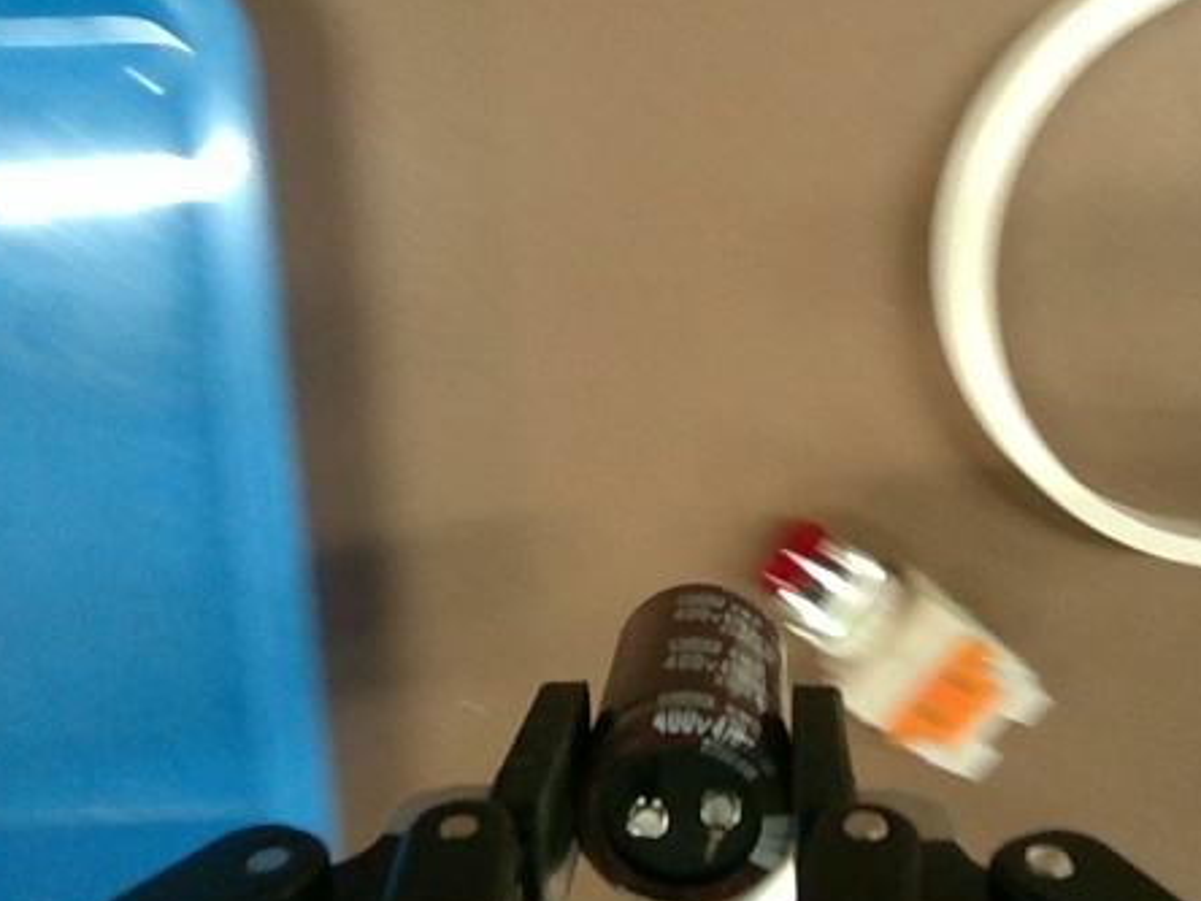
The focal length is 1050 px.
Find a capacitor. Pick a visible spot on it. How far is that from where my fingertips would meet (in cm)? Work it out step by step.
Where the fingertips would meet: at (686, 784), depth: about 16.4 cm
Capacitor: at (691, 742), depth: about 13.5 cm
Forward = object depth - fingertip depth = 13.5 - 16.4 = -2.9 cm
Right of the fingertips: about 0.2 cm
Down from the fingertips: about -1.7 cm
Straight-line distance = sqrt(forward^2 + right^2 + down^2) = sqrt((-2.9)^2 + 0.2^2 + (-1.7)^2) = 3.4 cm
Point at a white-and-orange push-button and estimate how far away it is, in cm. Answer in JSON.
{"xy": [921, 675], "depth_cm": 27.2}
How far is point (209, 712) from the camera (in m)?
0.292
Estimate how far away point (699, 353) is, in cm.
28.3
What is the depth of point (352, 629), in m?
0.292
